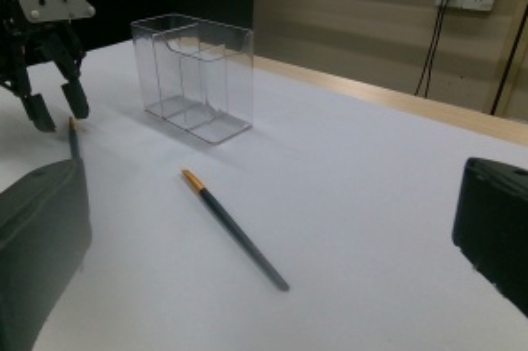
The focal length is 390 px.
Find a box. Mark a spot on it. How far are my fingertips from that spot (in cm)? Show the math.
Where the fingertips would meet: pixel (265, 169), depth: about 11.2 cm
Box: pixel (185, 89), depth: about 37.3 cm
Ahead = object depth - fingertip depth = 37.3 - 11.2 = 26.1 cm
Right of the fingertips: about -5.7 cm
Down from the fingertips: about -6.2 cm
Distance = sqrt(ahead^2 + right^2 + down^2) = sqrt(26.1^2 + (-5.7)^2 + (-6.2)^2) = 27.4 cm
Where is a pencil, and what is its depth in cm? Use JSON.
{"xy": [224, 217], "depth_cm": 27.9}
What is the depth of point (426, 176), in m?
0.32
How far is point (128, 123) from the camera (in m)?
0.42
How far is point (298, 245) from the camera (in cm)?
25.9
